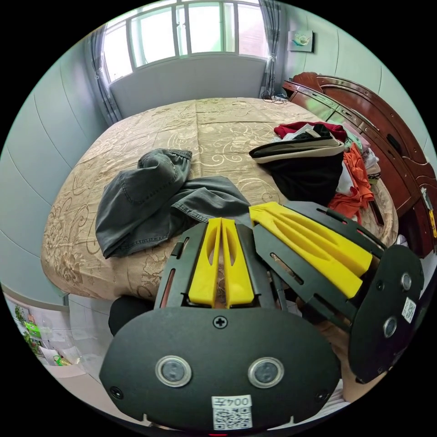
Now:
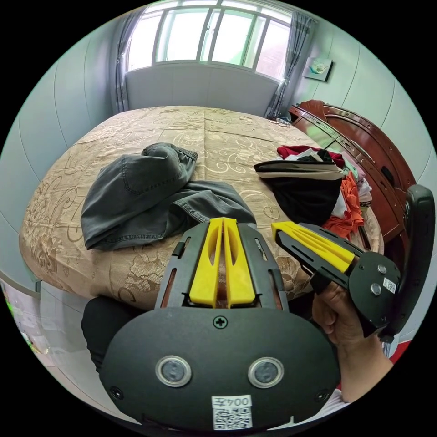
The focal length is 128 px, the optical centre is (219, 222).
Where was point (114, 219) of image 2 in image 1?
[123, 229]
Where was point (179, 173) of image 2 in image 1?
[174, 176]
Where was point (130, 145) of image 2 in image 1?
[128, 155]
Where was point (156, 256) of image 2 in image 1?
[164, 255]
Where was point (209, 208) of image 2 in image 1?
[204, 205]
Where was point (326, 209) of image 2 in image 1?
[329, 187]
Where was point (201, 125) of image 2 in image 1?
[194, 120]
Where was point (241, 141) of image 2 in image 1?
[236, 128]
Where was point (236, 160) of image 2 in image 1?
[231, 149]
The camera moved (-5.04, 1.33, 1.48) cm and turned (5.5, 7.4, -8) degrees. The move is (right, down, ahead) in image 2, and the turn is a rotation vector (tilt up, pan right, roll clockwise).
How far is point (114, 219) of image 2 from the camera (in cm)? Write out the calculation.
Same point in image 1: (123, 229)
Lens distortion: too large to triangulate
Depth ≈ 23.7 cm
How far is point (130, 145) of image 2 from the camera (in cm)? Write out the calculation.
Same point in image 1: (128, 155)
Lens distortion: too large to triangulate
Depth ≈ 50.1 cm
